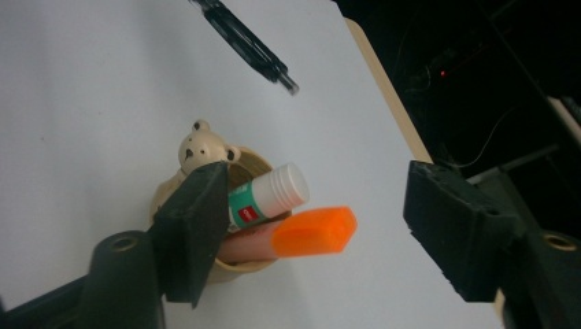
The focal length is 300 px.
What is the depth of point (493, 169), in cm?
145.8
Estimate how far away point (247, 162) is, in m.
0.196
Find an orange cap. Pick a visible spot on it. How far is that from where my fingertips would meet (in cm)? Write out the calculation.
Where the fingertips would meet: pixel (313, 181), depth ~ 11.2 cm
Orange cap: pixel (315, 230), depth ~ 14.1 cm
Forward = object depth - fingertip depth = 14.1 - 11.2 = 2.9 cm
Right of the fingertips ~ 0.3 cm
Down from the fingertips ~ 2.5 cm
Total distance = sqrt(forward**2 + right**2 + down**2) = sqrt(2.9**2 + 0.3**2 + 2.5**2) = 3.8 cm
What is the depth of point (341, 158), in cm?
36.8
